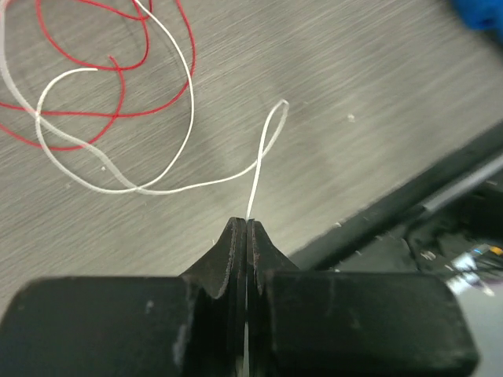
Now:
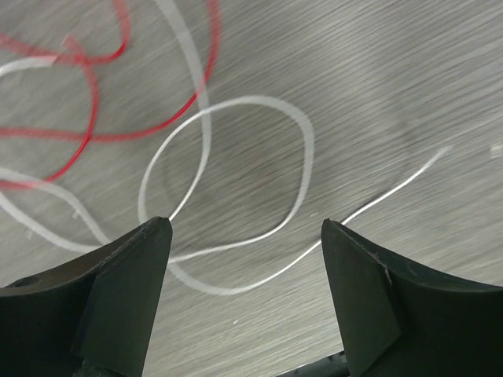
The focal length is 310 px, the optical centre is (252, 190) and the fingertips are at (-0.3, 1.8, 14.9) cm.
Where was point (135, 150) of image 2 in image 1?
[145, 123]
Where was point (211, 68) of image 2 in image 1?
[193, 73]
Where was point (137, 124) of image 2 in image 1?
[148, 106]
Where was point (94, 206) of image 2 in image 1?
[117, 162]
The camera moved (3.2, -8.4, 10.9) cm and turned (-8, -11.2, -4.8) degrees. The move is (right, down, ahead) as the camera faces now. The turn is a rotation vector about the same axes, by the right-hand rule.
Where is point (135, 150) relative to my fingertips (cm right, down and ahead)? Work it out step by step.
Match in image 1: (145, 123)
Lens distortion: small
With the camera's turn undone = (145, 123) rotated by (8, 11.2, 4.8) degrees = (214, 74)
Disparity in x = 214 - 135 = 79 px
Pixels from centre = 214 - 252 = -38 px
Depth = (focal length * move right - pixels from centre * move ahead) / disparity = (310 * 3.2 - (-38) * 10.9) / 79 = (992 - (-414.2)) / 79 = 1406.2 / 79 = 17.8 cm
Right of the camera = (x - centre x) * depth / focal length = (135 - 252) * 17.8 / 310 = -6.7 cm
Down from the camera = (y - centre y) * depth / focal length = (150 - 190) * 17.8 / 310 = -2.3 cm
From the fingertips = (right, down, depth) - fingertips = (-6.7, -2.3, 17.8) - (-0.3, 1.8, 14.9) = (-6.4, -4.1, 2.9) cm
If I closed now, would that point be between the fingertips? no
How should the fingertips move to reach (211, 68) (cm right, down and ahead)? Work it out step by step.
Match in image 1: (193, 73)
Lens distortion: small
With the camera's turn undone = (193, 73) rotated by (8, 11.2, 4.8) degrees = (265, 20)
Disparity in x = 265 - 211 = 54 px
Pixels from centre = 265 - 252 = 13 px
Depth = (focal length * move right - pixels from centre * move ahead) / disparity = (310 * 3.2 - 13 * 10.9) / 54 = (992 - 141.7) / 54 = 850.3 / 54 = 15.7 cm
Right of the camera = (x - centre x) * depth / focal length = (211 - 252) * 15.7 / 310 = -2.1 cm
Down from the camera = (y - centre y) * depth / focal length = (68 - 190) * 15.7 / 310 = -6.2 cm
From the fingertips = (right, down, depth) - fingertips = (-2.1, -6.2, 15.7) - (-0.3, 1.8, 14.9) = (-1.8, -8.0, 0.8) cm
If I closed now, would that point be between the fingertips? no
